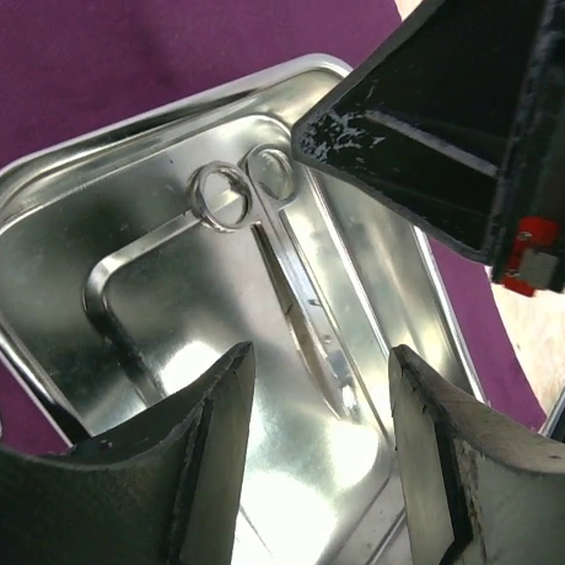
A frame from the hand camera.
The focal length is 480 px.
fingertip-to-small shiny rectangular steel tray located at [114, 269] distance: 0.079 meters
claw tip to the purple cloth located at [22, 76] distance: 0.127 meters
